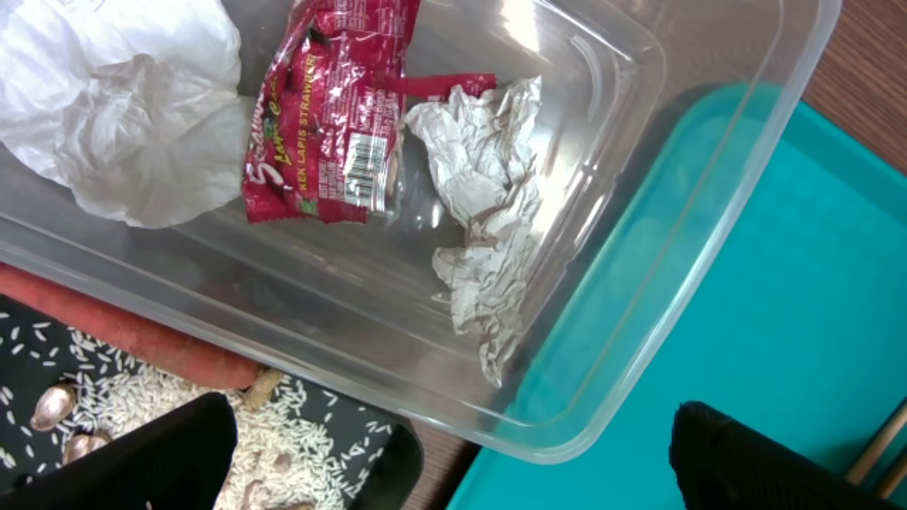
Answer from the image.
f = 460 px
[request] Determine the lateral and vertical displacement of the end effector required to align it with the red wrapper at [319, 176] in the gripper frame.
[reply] Shift 0.059 m to the left and 0.015 m up.
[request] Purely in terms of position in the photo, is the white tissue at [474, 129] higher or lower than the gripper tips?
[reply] In the photo, the white tissue at [474, 129] appears higher than the gripper tips.
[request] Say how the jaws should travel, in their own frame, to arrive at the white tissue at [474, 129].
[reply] Using the gripper's own axes, the move from the fingertips to the white tissue at [474, 129] is 0.009 m to the right, 0.032 m up and 0.142 m forward.
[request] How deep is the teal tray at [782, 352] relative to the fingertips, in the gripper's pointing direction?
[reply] 0.158 m ahead.
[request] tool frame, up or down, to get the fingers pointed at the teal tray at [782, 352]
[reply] To aim directly at the teal tray at [782, 352], the end effector must shift, in its own frame, down.
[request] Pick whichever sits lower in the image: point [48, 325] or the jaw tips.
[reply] In the image, the jaw tips appear lower than point [48, 325].
